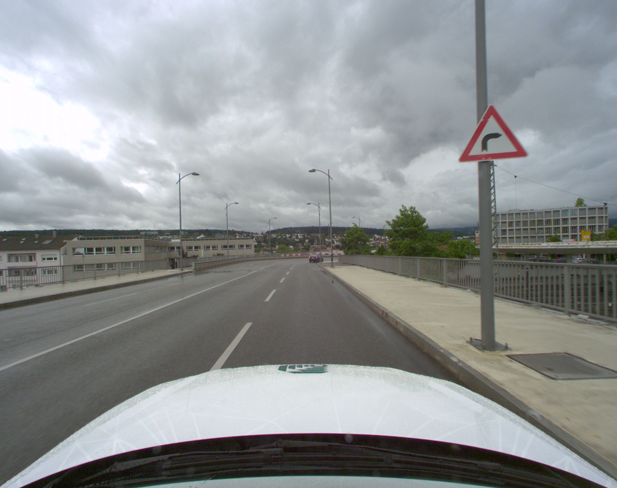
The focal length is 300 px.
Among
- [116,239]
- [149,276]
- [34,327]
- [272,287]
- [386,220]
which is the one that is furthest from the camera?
[116,239]

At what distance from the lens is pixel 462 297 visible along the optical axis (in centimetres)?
812

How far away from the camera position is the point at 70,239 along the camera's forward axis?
62.0 m

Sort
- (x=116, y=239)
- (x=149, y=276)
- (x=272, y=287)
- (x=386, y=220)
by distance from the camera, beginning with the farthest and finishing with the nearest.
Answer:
1. (x=116, y=239)
2. (x=386, y=220)
3. (x=149, y=276)
4. (x=272, y=287)

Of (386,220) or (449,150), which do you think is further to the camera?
(386,220)

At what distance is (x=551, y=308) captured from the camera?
6.32 m

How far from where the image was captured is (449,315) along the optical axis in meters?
6.05

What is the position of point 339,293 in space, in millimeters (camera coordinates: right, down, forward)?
(1114, 1783, 10932)

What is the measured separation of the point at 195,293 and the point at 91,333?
5.96 metres

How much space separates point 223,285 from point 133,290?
162 inches

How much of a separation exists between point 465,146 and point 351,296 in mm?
6641

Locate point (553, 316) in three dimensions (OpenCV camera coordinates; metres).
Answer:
(4.43, 1.31, 5.59)

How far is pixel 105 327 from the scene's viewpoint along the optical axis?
20.2 feet

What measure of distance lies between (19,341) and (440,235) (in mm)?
29299

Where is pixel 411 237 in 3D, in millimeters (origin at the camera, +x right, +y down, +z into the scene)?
(9997, -583, 29865)

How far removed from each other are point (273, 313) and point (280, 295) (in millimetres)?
3032

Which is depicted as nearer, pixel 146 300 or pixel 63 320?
pixel 63 320

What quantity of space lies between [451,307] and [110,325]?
750cm

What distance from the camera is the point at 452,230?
92.6 feet

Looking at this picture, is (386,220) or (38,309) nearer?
(38,309)

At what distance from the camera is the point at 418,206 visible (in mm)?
27776

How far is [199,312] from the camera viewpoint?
303 inches

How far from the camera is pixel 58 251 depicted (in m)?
58.2
